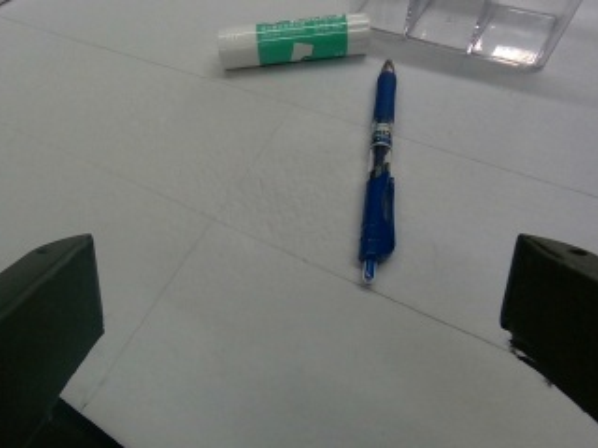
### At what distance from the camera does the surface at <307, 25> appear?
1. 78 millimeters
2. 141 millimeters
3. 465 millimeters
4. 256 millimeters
4

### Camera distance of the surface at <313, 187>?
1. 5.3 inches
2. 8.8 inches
2

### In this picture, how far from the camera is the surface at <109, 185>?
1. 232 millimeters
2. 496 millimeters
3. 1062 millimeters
1

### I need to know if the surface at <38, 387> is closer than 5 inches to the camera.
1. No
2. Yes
2

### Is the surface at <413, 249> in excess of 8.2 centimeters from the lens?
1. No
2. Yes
2

